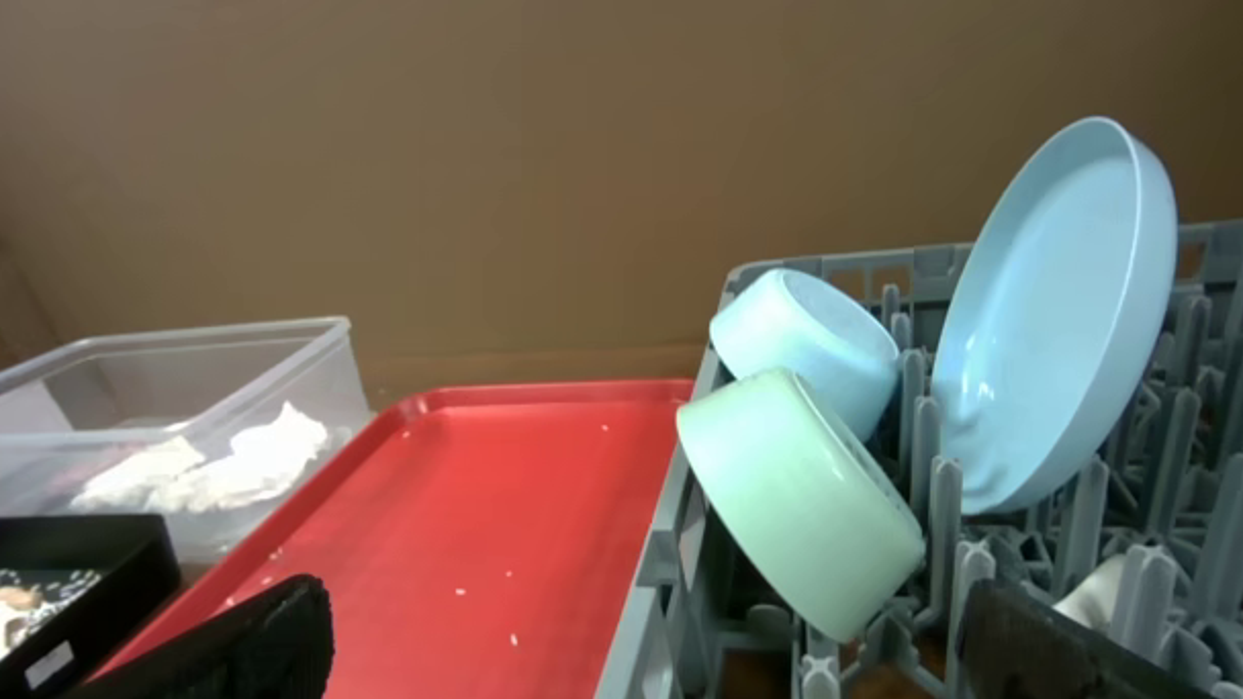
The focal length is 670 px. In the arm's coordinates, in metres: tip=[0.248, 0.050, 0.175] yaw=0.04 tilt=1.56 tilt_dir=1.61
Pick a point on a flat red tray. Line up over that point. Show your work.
Flat red tray: at (469, 509)
Where the gripper would land: below the image
Offset right in the image ~ -0.150 m
Offset up in the image ~ 0.295 m
Image right, in the arm's axes = (cos(yaw), sin(yaw)) = (cos(0.04), sin(0.04)) = (0.999, 0.040)
Image up, in the arm's axes = (-sin(yaw), cos(yaw)) = (-0.040, 0.999)
Move = offset right * image right + offset up * image up = -0.150 * (0.999, 0.040) + 0.295 * (-0.040, 0.999) = (-0.162, 0.289) m
Target = tip + move = (0.248, 0.050) + (-0.162, 0.289) = (0.086, 0.339) m
Distance to move = sqrt((-0.162)**2 + 0.289**2) = 0.331 m
Lined up before moving (within 0.02 m)? 0.331 >= 0.02, so no
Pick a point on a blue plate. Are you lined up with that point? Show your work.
Blue plate: at (1062, 307)
Where the gripper would land: below the image
Offset right in the image ~ 0.196 m
Offset up in the image ~ 0.236 m
Image right, in the arm's axes = (cos(yaw), sin(yaw)) = (cos(0.04), sin(0.04)) = (0.999, 0.040)
Image up, in the arm's axes = (-sin(yaw), cos(yaw)) = (-0.040, 0.999)
Move = offset right * image right + offset up * image up = 0.196 * (0.999, 0.040) + 0.236 * (-0.040, 0.999) = (0.186, 0.244) m
Target = tip + move = (0.248, 0.050) + (0.186, 0.244) = (0.434, 0.294) m
Distance to move = sqrt(0.186**2 + 0.244**2) = 0.307 m
Lined up (within 0.02 m)? 0.307 >= 0.02, so no
